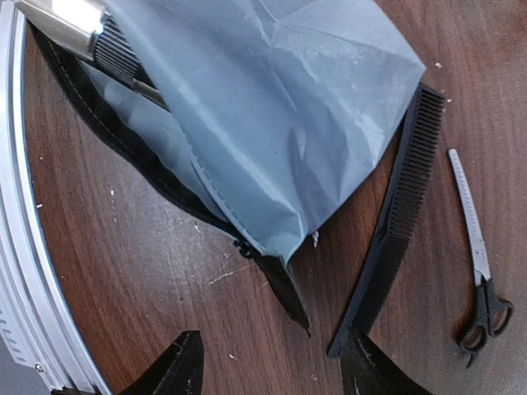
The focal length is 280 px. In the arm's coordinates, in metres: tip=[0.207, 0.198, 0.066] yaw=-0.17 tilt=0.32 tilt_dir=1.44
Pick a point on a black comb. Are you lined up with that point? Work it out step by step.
Black comb: at (422, 123)
Spot straight below the gripper: (272, 285)
Offset right in the picture ≈ 0.083 m
Offset up in the picture ≈ 0.088 m
Picture right, in the arm's axes = (cos(yaw), sin(yaw)) = (cos(-0.17), sin(-0.17)) = (0.986, -0.169)
Picture up, in the arm's axes = (-sin(yaw), cos(yaw)) = (0.169, 0.986)
Move = offset right × picture right + offset up × picture up = 0.083 × (0.986, -0.169) + 0.088 × (0.169, 0.986) = (0.097, 0.073) m
Goal = tip + move = (0.207, 0.198) + (0.097, 0.073) = (0.304, 0.271) m
Distance to move = √(0.097² + 0.073²) = 0.121 m
Lined up (within 0.02 m)? 0.121 ≥ 0.02, so no
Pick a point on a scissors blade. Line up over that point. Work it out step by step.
Scissors blade: at (480, 261)
Spot straight below the gripper: (272, 285)
Offset right in the picture ≈ 0.134 m
Offset up in the picture ≈ 0.005 m
Picture right, in the arm's axes = (cos(yaw), sin(yaw)) = (cos(-0.17), sin(-0.17)) = (0.986, -0.169)
Picture up, in the arm's axes = (-sin(yaw), cos(yaw)) = (0.169, 0.986)
Move = offset right × picture right + offset up × picture up = 0.134 × (0.986, -0.169) + 0.005 × (0.169, 0.986) = (0.133, -0.018) m
Goal = tip + move = (0.207, 0.198) + (0.133, -0.018) = (0.340, 0.180) m
Distance to move = √(0.133² + (-0.018)²) = 0.134 m
Already lined up (within 0.02 m)? 0.134 ≥ 0.02, so no
